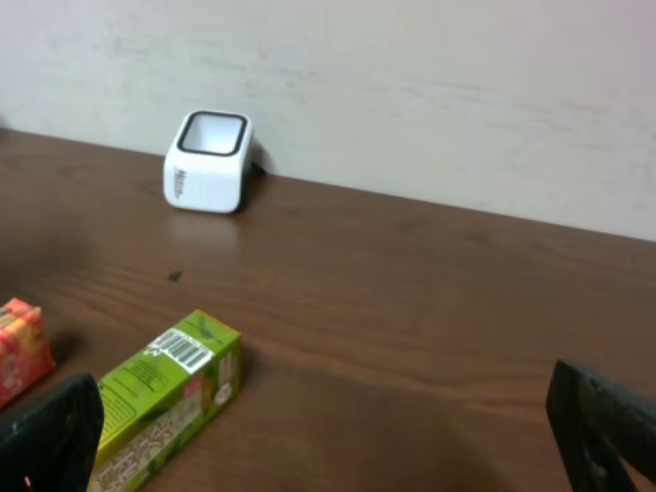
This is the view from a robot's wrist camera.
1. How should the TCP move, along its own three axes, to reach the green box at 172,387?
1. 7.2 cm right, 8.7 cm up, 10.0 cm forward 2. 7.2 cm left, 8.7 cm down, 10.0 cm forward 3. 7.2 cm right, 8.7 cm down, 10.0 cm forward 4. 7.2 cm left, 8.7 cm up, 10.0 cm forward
2. 7.2 cm left, 8.7 cm down, 10.0 cm forward
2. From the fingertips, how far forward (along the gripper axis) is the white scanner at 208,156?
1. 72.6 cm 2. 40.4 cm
2. 40.4 cm
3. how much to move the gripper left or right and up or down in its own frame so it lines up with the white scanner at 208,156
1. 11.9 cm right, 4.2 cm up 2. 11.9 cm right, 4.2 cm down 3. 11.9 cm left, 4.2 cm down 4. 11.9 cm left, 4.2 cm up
3. 11.9 cm left, 4.2 cm down
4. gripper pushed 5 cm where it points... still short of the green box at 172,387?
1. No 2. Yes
2. Yes
